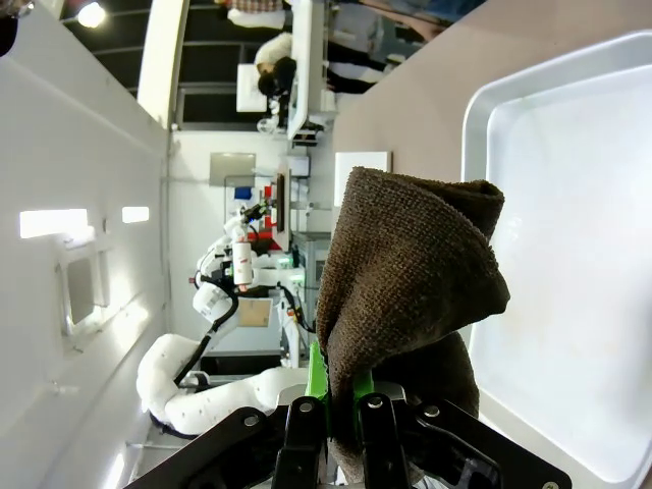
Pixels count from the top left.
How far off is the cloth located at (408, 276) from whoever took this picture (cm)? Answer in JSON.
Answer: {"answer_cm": 11.1}
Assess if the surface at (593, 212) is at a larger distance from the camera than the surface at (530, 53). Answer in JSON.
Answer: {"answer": false}
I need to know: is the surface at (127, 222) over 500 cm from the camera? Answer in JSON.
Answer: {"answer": false}
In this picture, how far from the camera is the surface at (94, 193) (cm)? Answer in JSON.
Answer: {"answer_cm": 297.0}
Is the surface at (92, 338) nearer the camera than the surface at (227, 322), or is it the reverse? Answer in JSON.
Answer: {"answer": "surface at (227, 322)"}
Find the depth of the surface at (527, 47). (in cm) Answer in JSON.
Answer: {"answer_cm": 30.3}
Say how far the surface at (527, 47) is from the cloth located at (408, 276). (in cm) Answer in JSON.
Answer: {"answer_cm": 34.4}
